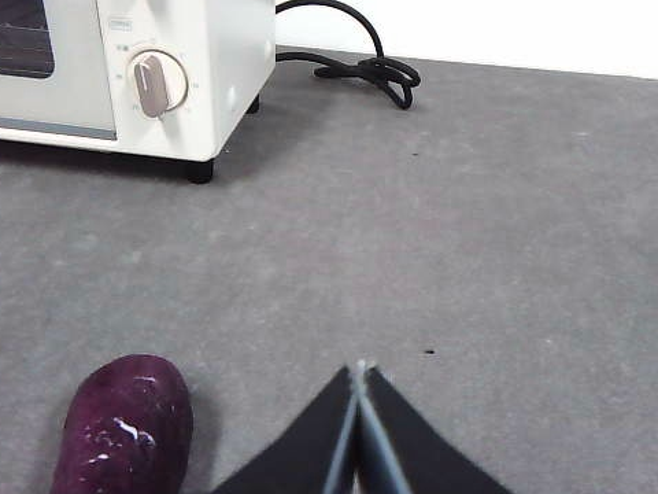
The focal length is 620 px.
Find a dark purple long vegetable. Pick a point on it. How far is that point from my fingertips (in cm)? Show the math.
Where the fingertips would meet: pixel (362, 380), depth ≈ 13.4 cm
Dark purple long vegetable: pixel (128, 427), depth ≈ 20.9 cm
Ahead = object depth - fingertip depth = 20.9 - 13.4 = 7.5 cm
Right of the fingertips ≈ -7.9 cm
Down from the fingertips ≈ 3.0 cm
Straight-line distance = √(ahead² + right² + down²) = √(7.5² + (-7.9)² + 3.0²) = 11.3 cm
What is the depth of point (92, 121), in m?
0.398
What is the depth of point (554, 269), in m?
0.391
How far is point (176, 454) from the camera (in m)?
0.221
